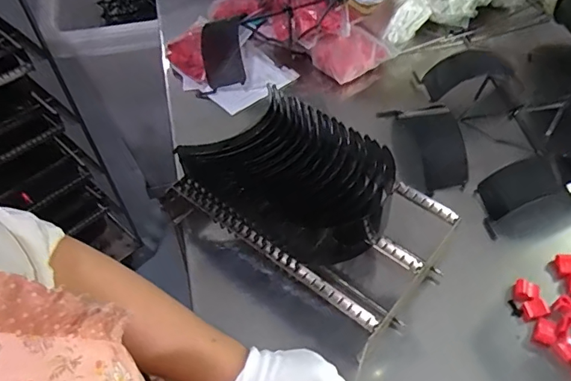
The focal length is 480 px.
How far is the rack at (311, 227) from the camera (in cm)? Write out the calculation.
Opposite edges: (195, 145), (422, 282)
Real size ~ 31.0 cm
Apparent size = sqrt((422 - 195)**2 + (282 - 145)**2) = 265 px
Depth = focal length * real size / apparent size = 480 * 31.0 / 265 = 56.2 cm
